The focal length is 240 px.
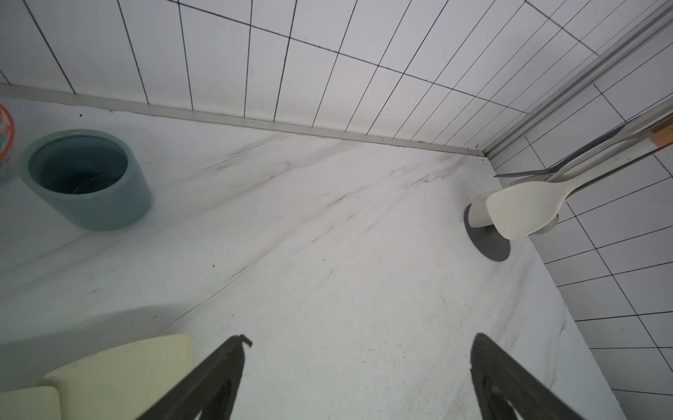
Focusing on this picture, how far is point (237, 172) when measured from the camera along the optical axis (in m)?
0.356

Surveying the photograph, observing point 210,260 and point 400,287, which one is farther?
point 400,287

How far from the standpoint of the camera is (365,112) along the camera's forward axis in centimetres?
49.7

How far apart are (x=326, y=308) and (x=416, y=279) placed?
17.4 cm

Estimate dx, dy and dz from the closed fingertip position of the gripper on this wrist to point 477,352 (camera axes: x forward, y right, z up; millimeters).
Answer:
(-8, 48, 1)

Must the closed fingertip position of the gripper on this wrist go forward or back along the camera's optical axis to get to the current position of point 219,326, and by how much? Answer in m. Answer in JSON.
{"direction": "forward", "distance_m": 0.171}

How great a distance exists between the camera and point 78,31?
270mm

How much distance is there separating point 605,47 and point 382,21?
1.769 feet

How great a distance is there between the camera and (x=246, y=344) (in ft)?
0.886

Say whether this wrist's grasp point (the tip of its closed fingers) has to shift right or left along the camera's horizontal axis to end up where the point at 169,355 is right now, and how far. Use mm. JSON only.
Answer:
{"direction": "left", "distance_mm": 163}

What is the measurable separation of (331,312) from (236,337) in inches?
9.75

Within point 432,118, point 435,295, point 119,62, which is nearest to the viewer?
point 119,62

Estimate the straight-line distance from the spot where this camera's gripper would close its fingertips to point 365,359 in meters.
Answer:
0.263

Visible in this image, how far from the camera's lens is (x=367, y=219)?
424 mm

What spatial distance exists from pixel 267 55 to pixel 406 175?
0.335 metres

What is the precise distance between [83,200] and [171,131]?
16.8 cm

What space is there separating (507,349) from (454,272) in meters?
0.154

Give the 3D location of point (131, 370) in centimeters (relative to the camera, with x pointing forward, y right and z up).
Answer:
(19.9, -18.4, -12.6)

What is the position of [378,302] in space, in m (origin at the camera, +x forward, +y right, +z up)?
(0.362, 0.046, -0.132)

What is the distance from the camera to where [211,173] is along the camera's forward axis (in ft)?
1.109

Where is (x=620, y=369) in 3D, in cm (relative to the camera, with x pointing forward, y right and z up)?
(53.7, 62.1, -34.1)

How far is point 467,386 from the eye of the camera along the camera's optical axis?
0.366 metres

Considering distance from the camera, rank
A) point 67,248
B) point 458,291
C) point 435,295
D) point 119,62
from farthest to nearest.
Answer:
point 458,291 → point 435,295 → point 119,62 → point 67,248

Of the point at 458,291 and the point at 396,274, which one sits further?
the point at 458,291

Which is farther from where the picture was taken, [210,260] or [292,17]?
[292,17]

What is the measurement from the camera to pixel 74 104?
31.1 centimetres

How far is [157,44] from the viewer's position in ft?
0.986
